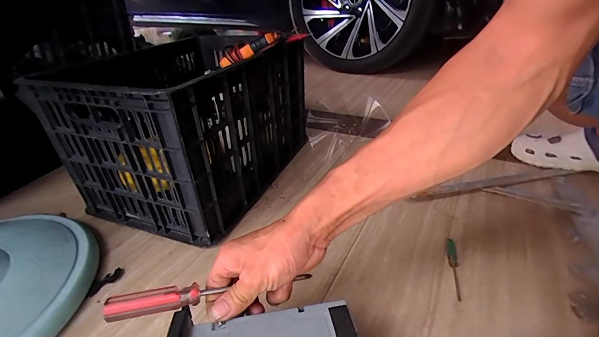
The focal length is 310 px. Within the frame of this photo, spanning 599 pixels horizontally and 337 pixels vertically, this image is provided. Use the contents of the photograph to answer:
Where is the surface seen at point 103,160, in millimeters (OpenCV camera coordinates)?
(-333, -13, 518)

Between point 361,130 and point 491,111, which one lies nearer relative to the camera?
point 491,111

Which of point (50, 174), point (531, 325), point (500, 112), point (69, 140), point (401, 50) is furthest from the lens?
point (401, 50)

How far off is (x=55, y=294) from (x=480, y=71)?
1.940 ft

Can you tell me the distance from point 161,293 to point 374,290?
29.3 cm

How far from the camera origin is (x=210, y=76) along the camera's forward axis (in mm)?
441

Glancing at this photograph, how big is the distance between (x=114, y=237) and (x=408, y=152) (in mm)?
545

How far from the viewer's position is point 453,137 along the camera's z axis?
264 mm

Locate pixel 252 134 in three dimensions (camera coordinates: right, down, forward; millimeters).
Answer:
(-92, -65, 592)

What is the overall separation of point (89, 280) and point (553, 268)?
2.316 feet

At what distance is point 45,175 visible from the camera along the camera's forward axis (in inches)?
29.94

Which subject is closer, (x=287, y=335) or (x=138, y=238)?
(x=287, y=335)

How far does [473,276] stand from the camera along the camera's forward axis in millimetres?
457

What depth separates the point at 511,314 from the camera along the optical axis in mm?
403

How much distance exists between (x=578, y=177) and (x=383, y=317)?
57.7cm

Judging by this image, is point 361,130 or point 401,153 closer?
point 401,153

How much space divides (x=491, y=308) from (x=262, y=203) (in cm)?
41.9

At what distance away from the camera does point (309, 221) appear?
0.29 meters

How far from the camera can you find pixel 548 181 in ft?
2.14

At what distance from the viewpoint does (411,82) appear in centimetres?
133.4

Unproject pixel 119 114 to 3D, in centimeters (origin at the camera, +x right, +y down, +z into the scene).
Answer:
(-25.7, -7.7, 43.6)

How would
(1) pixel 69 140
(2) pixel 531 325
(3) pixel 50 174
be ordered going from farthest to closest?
(3) pixel 50 174, (1) pixel 69 140, (2) pixel 531 325

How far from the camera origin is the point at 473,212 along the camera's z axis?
579mm
